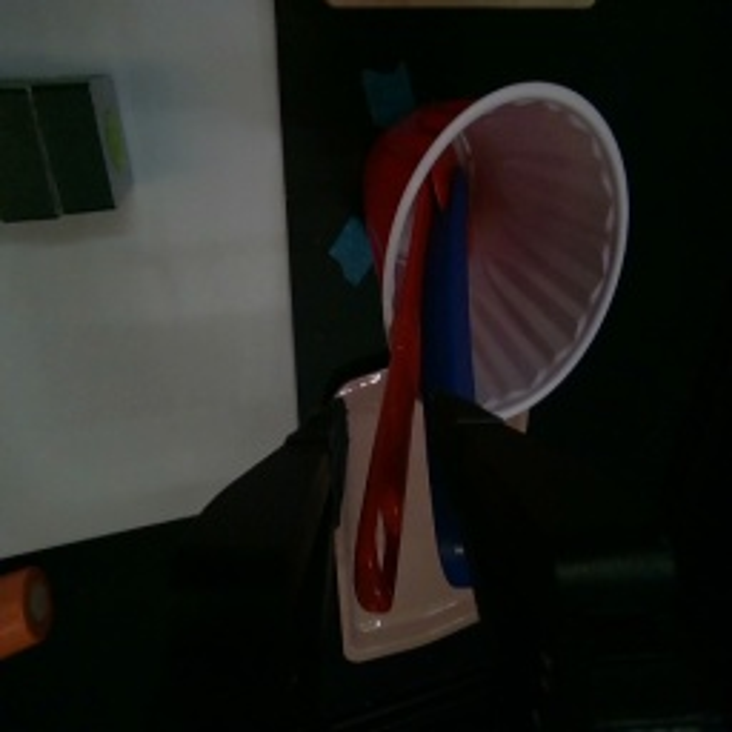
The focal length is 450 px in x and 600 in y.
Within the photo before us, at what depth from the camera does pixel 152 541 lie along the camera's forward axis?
0.31 metres

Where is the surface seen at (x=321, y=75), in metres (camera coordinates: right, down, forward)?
(-0.024, -0.111, 0.227)

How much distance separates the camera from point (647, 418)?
41.1cm

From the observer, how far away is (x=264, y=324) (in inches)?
10.64

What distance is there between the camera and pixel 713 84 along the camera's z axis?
0.29 metres

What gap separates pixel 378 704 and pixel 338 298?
0.36m

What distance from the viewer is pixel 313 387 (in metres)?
0.30

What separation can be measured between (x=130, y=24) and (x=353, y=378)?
0.19 metres

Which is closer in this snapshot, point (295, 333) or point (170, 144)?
point (170, 144)

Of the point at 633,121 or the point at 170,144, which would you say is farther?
the point at 633,121

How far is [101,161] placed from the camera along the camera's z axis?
0.19m

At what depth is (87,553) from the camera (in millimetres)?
297

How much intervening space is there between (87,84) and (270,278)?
10.9cm

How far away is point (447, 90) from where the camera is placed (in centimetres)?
24.7

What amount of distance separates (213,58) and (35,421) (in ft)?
0.60

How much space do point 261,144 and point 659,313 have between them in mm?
326

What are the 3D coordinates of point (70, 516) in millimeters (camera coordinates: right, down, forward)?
(-191, 71, 283)

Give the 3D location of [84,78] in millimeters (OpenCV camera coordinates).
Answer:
(-123, -93, 191)

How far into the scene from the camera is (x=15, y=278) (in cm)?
22.3

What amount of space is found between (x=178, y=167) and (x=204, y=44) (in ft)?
0.15
